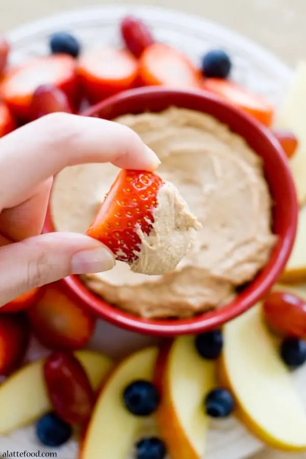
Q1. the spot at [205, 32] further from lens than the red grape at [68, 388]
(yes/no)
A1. yes

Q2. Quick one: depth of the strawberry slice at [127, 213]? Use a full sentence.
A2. Along the camera's viewing axis, the strawberry slice at [127, 213] is 10.3in out.

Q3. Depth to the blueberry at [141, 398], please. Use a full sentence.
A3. Looking through the camera, the blueberry at [141, 398] is about 13.1in away.

